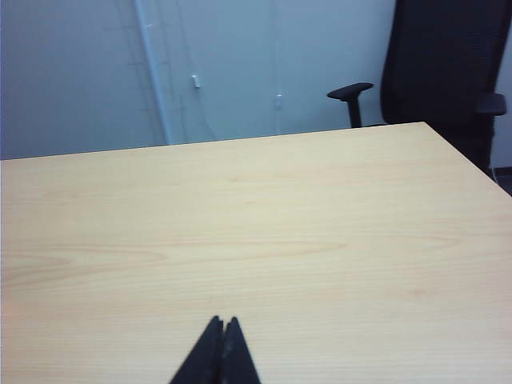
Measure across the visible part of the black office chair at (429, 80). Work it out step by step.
Physical size ≈ 42.0 cm
Endpoints: (382, 78), (494, 85)
Size in pixels = √((494 − 382)² + (85 − 78)²) = 112 px
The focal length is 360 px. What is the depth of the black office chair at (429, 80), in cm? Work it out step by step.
Distance = focal length × physical size ÷ size in pixels = 360 × 42.0 ÷ 112 = 135.0 cm
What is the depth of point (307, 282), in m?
0.341
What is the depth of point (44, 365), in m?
0.289
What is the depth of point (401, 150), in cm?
58.8
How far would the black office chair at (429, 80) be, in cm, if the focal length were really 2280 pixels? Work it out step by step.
Distance = focal length × physical size ÷ size in pixels = 2280 × 42.0 ÷ 112 = 855.0 cm
